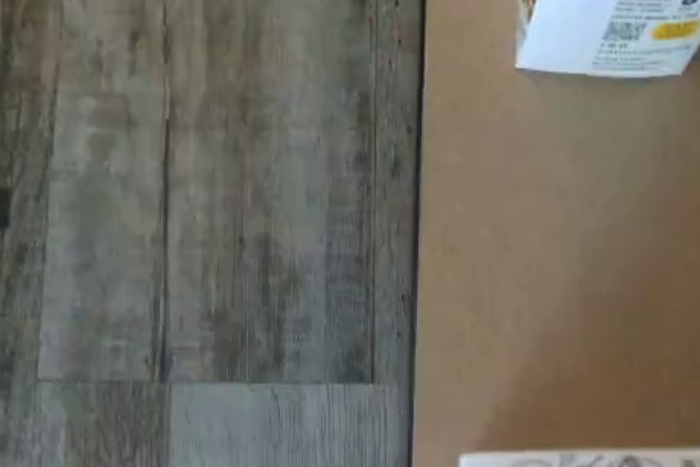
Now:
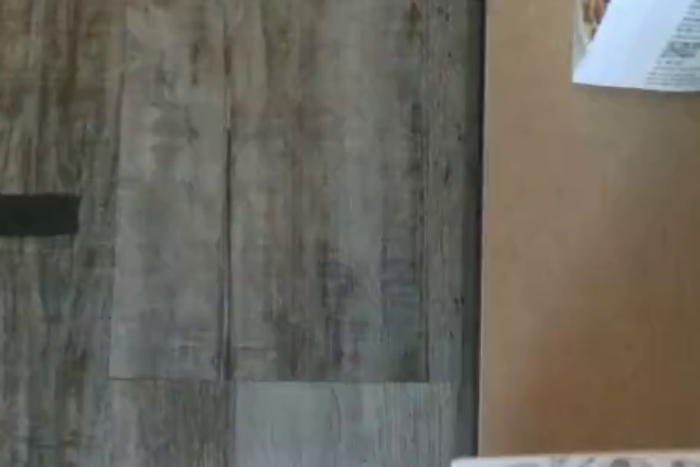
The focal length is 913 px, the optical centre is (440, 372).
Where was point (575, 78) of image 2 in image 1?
[519, 63]
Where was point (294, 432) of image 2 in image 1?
[232, 436]
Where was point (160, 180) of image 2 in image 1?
[95, 172]
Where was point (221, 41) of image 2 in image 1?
[160, 28]
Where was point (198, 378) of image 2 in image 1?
[131, 379]
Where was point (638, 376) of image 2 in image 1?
[581, 378]
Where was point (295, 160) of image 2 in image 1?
[237, 151]
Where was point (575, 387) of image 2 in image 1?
[515, 389]
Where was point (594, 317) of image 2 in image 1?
[535, 315]
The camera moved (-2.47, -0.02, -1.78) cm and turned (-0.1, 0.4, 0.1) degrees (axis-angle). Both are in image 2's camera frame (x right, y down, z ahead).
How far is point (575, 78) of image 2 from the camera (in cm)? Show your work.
Match in image 1: (519, 63)
Lens distortion: small
Without the rotation = (519, 63) rotated by (0.1, -0.4, -0.1) degrees = (512, 61)
Parallax in x = 512 - 575 = -63 px
Pixels from centre = 512 - 440 = 72 px
Depth = (focal length · move right - pixels from centre · move ahead) / parallax = (913 · (-2.47) - 72 · (-1.78)) / (-63) = (-2255.11 - (-128.16)) / (-63) = -2126.95 / (-63) = 33.8 cm
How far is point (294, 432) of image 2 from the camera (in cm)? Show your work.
Match in image 1: (232, 436)
Lens distortion: small
Without the rotation = (232, 436) rotated by (0.1, -0.4, -0.1) degrees = (225, 435)
Parallax in x = 225 - 294 = -69 px
Pixels from centre = 225 - 440 = -215 px
Depth = (focal length · move right - pixels from centre · move ahead) / parallax = (913 · (-2.47) - (-215) · (-1.78)) / (-69) = (-2255.11 - 382.7) / (-69) = -2637.81 / (-69) = 38.2 cm
